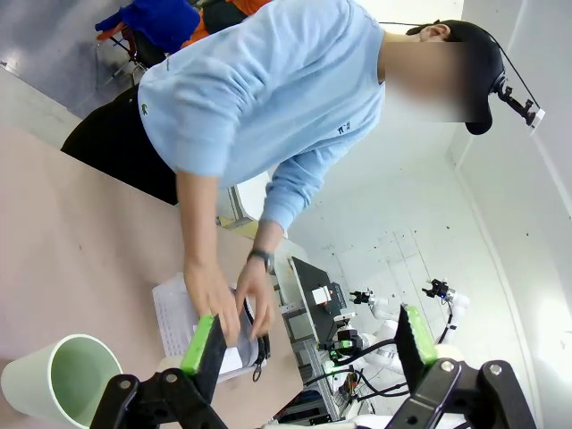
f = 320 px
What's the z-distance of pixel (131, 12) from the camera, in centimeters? 169 centimeters
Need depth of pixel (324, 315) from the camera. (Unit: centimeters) 209 centimeters
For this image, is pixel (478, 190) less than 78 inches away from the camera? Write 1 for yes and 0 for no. 0
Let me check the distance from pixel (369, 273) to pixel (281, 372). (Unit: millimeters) 2319 millimeters
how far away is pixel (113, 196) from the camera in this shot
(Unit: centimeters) 57 centimeters
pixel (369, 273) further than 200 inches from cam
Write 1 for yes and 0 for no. 0
